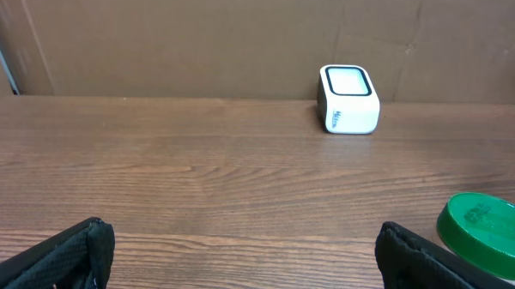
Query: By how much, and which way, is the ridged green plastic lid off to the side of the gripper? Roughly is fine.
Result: right by 18cm
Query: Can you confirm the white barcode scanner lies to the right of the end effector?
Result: yes
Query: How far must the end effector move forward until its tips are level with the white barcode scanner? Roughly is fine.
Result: 38cm
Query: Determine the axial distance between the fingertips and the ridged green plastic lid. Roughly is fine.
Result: 9cm
